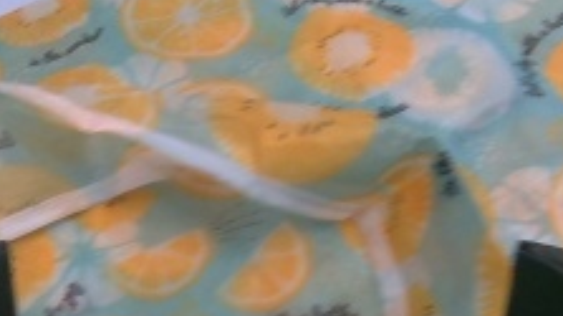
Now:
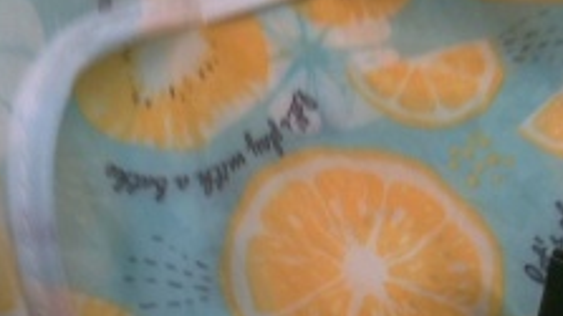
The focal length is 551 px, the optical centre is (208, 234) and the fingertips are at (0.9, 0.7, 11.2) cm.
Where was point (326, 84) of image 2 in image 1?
[91, 275]
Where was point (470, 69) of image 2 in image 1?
[189, 251]
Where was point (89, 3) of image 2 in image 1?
out of view
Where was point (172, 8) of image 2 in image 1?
out of view
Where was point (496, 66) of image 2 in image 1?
[206, 247]
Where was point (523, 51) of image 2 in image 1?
[226, 234]
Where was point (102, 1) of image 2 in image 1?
out of view
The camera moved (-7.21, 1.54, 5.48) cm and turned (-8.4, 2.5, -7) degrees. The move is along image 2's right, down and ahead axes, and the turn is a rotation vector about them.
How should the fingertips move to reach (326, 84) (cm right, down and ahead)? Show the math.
Same point in image 1: (91, 275)
Lens distortion: small
Corrected for the turn = (91, 275) rotated by (8.4, -2.5, 7) degrees = (66, 178)
Parallax in x = 66 − 326 = -260 px
Pixels from centre = 66 − 208 = -142 px
Depth = (focal length × move right − pixels from centre × move ahead) ÷ parallax = (551 × (-7.21) − (-142) × 5.48) ÷ (-260) = (-3972.71 − (-778.16)) ÷ (-260) = -3194.55 ÷ (-260) = 12.3 cm
Right of the camera = (x − centre x) × depth ÷ focal length = (326 − 208) × 12.3 ÷ 551 = 2.6 cm
Down from the camera = (y − centre y) × depth ÷ focal length = (84 − 234) × 12.3 ÷ 551 = -3.3 cm
Offset = (right, down, depth) − fingertips = (2.6, -3.3, 12.3) − (0.9, 0.7, 11.2) = (1.7, -4.0, 1.1) cm
If I closed now, would that point be between the fingertips? no
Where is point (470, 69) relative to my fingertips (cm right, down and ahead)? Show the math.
Same point in image 1: (189, 251)
Lens distortion: small
Corrected for the turn = (189, 251) rotated by (8.4, -2.5, 7) degrees = (168, 166)
Parallax in x = 168 − 470 = -302 px
Pixels from centre = 168 − 208 = -40 px
Depth = (focal length × move right − pixels from centre × move ahead) ÷ parallax = (551 × (-7.21) − (-40) × 5.48) ÷ (-302) = (-3972.71 − (-219.2)) ÷ (-302) = -3753.51 ÷ (-302) = 12.4 cm
Right of the camera = (x − centre x) × depth ÷ focal length = (470 − 208) × 12.4 ÷ 551 = 5.9 cm
Down from the camera = (y − centre y) × depth ÷ focal length = (69 − 234) × 12.4 ÷ 551 = -3.7 cm
Offset = (right, down, depth) − fingertips = (5.9, -3.7, 12.4) − (0.9, 0.7, 11.2) = (5.0, -4.4, 1.2) cm
If I closed now, would that point be between the fingertips? no
